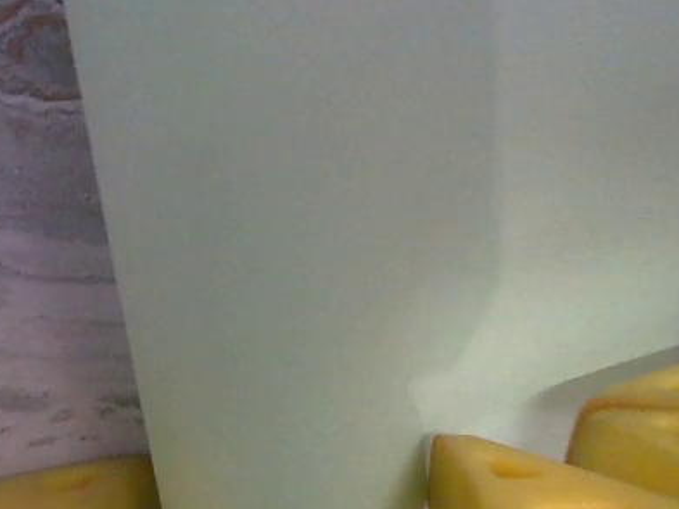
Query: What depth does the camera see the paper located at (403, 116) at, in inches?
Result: about 3.2 in
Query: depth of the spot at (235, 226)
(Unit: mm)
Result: about 74 mm
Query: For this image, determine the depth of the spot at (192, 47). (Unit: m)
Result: about 0.067 m
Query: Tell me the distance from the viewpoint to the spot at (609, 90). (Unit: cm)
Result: about 9.4 cm
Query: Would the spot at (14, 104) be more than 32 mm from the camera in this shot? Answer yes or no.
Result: yes
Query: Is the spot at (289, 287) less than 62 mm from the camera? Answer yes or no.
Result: no
